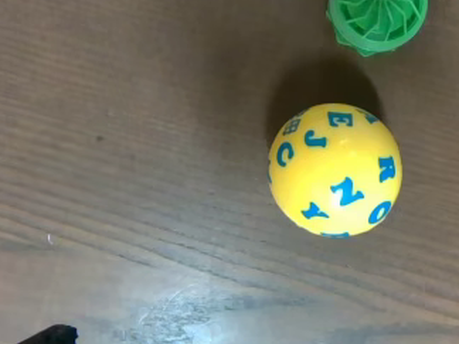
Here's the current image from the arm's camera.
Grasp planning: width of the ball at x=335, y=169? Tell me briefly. The true width of the ball at x=335, y=169 is 6cm.
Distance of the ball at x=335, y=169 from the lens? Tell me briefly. Along the camera's viewing axis, the ball at x=335, y=169 is 20cm out.
